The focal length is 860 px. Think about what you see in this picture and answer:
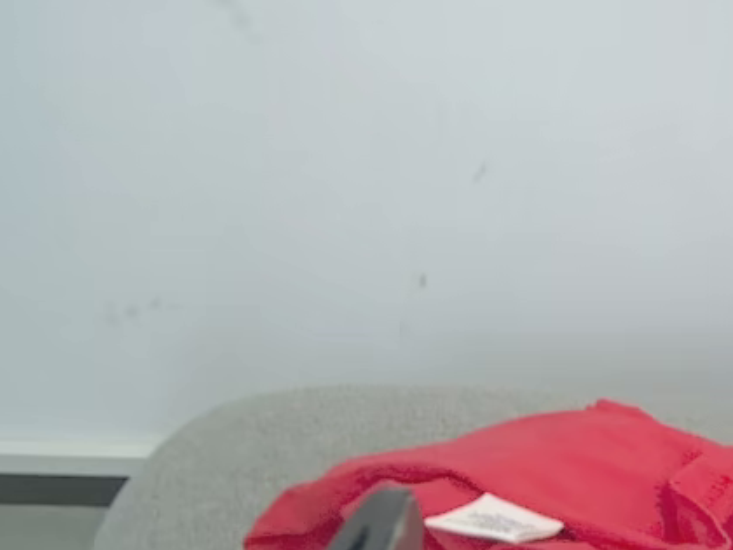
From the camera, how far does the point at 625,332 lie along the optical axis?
0.616 metres

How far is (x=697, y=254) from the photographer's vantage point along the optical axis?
1.889 ft

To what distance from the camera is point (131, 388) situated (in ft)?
2.243

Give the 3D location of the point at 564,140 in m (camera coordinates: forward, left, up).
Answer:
(0.547, -0.122, 0.084)

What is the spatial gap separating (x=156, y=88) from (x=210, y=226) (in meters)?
0.088

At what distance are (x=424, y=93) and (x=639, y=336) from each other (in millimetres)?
228

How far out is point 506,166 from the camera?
1.839ft

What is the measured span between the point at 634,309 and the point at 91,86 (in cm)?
35.9

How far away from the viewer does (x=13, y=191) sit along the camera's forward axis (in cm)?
60.7

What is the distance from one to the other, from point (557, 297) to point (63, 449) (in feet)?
1.305

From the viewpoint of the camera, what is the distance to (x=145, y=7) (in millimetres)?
539

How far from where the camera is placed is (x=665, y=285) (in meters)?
0.592

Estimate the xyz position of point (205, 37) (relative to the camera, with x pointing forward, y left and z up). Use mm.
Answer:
(544, 82, 126)

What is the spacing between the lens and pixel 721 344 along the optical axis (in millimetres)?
613

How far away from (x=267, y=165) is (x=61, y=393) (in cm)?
24.9

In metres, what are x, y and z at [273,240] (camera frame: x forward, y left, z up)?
(0.606, 0.057, 0.020)

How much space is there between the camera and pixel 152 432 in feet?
2.309

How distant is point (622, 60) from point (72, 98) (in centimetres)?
31.4
